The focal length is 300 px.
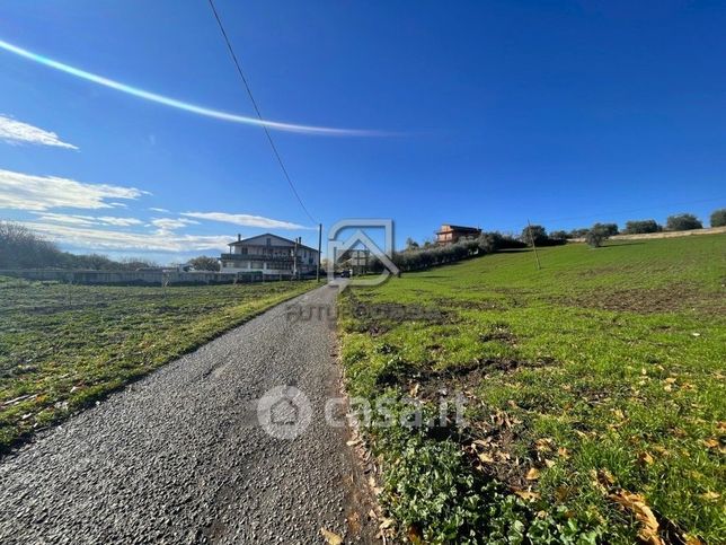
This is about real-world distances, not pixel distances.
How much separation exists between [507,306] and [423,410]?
1086 cm

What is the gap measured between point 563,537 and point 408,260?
2577 inches

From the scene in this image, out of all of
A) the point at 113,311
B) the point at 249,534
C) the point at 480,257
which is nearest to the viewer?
the point at 249,534

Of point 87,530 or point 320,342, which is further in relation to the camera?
point 320,342

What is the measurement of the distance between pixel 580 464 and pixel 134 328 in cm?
1239

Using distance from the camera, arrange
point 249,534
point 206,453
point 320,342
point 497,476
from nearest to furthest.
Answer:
point 249,534 < point 497,476 < point 206,453 < point 320,342

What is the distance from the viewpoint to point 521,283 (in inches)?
1059

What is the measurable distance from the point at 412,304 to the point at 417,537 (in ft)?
44.1

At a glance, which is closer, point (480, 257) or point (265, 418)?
point (265, 418)

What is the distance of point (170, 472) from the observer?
3148 mm

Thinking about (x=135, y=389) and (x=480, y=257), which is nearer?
(x=135, y=389)

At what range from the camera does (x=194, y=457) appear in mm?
3422

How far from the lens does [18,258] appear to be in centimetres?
4428

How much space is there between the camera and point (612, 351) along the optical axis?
589 cm

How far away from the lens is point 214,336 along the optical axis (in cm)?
945

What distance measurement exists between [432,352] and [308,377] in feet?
9.32

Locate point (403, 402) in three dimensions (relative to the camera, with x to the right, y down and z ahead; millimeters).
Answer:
(591, 1914, 4383)

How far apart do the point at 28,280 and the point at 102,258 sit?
30.7 meters

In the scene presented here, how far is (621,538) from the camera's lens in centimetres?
206

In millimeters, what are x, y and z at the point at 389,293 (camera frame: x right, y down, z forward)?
(1983, 1603, 22219)

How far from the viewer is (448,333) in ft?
27.8

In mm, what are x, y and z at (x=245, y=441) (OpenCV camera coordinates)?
(-1483, 2129, 3738)

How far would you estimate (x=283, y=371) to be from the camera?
6320 mm
